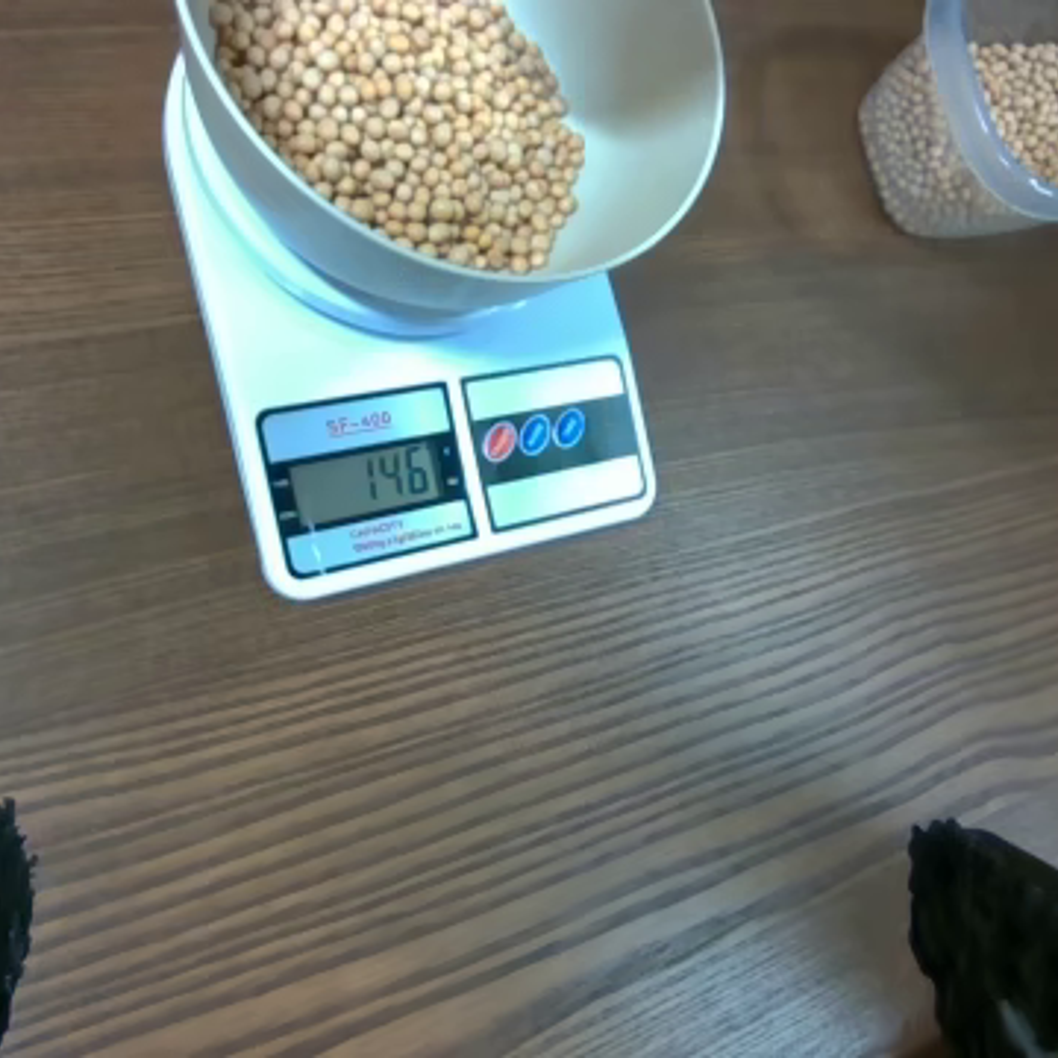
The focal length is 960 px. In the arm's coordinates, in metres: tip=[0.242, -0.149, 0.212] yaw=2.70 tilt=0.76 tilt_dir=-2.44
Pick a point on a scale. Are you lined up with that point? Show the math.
Scale: pixel (562, 442)
Where the gripper would land if lowered vertically: (226, 778)
Error right in the image ~ 0.110 m
Error up in the image ~ 0.119 m
Image right, in the arm's axes = (cos(yaw), sin(yaw)) = (cos(2.70), sin(2.70)) = (-0.904, 0.427)
Image up, in the arm's axes = (-sin(yaw), cos(yaw)) = (-0.427, -0.904)
Move = error right * image right + error up * image up = 0.110 * (-0.904, 0.427) + 0.119 * (-0.427, -0.904) = (-0.150, -0.061) m
Goal = tip + move = (0.242, -0.149) + (-0.150, -0.061) = (0.092, -0.210) m
Distance to move = sqrt((-0.150)**2 + (-0.061)**2) = 0.162 m
Lined up (within 0.02 m)? 0.162 >= 0.02, so no
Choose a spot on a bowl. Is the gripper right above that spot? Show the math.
Bowl: pixel (662, 163)
Where the gripper would land if lowered vertically: (226, 778)
Error right in the image ~ 0.112 m
Error up in the image ~ 0.193 m
Image right, in the arm's axes = (cos(yaw), sin(yaw)) = (cos(2.70), sin(2.70)) = (-0.904, 0.427)
Image up, in the arm's axes = (-sin(yaw), cos(yaw)) = (-0.427, -0.904)
Move = error right * image right + error up * image up = 0.112 * (-0.904, 0.427) + 0.193 * (-0.427, -0.904) = (-0.184, -0.127) m
Goal = tip + move = (0.242, -0.149) + (-0.184, -0.127) = (0.058, -0.276) m
Distance to move = sqrt((-0.184)**2 + (-0.127)**2) = 0.224 m
Lined up (within 0.02 m)? 0.224 >= 0.02, so no
